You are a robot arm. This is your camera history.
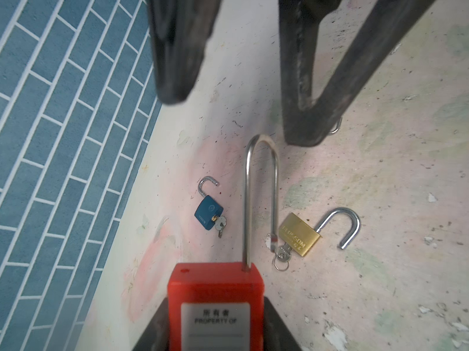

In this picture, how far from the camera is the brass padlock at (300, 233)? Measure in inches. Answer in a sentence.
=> From the viewpoint of this photo, the brass padlock at (300, 233) is 8.0 in away.
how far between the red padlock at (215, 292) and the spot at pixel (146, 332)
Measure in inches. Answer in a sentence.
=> The distance of the red padlock at (215, 292) from the spot at pixel (146, 332) is about 1.1 in.
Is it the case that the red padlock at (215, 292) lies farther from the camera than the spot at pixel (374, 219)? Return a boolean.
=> false
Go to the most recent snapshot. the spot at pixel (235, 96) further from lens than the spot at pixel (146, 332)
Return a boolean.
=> true
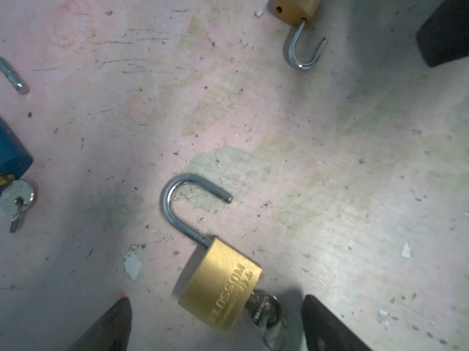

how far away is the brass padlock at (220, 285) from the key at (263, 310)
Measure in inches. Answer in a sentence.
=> The key at (263, 310) and the brass padlock at (220, 285) sit about 1.0 in from each other.
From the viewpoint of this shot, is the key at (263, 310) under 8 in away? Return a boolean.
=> true
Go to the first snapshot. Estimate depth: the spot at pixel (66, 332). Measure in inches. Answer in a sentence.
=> The distance between the lens and the spot at pixel (66, 332) is 15.8 in.
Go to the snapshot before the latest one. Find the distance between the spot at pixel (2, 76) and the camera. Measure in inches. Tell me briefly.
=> The depth of the spot at pixel (2, 76) is 13.0 in.
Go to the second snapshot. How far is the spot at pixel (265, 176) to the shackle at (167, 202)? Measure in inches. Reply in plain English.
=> Straight-line distance, the spot at pixel (265, 176) to the shackle at (167, 202): 2.1 in.
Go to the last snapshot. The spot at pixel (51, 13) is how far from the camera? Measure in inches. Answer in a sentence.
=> The depth at the spot at pixel (51, 13) is 4.7 in.
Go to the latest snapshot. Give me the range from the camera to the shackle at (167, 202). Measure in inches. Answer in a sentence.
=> Seen from the camera, the shackle at (167, 202) lies at a depth of 4.1 in.
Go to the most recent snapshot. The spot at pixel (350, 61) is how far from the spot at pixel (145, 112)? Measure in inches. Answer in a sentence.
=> The 3D distance between the spot at pixel (145, 112) and the spot at pixel (350, 61) comes to 4.4 in.
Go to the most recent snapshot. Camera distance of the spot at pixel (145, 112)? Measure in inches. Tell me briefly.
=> The spot at pixel (145, 112) sits 4.3 in from the camera.
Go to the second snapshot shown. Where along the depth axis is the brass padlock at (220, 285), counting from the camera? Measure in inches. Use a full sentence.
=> The distance from the camera to the brass padlock at (220, 285) comes out to 3.5 in.
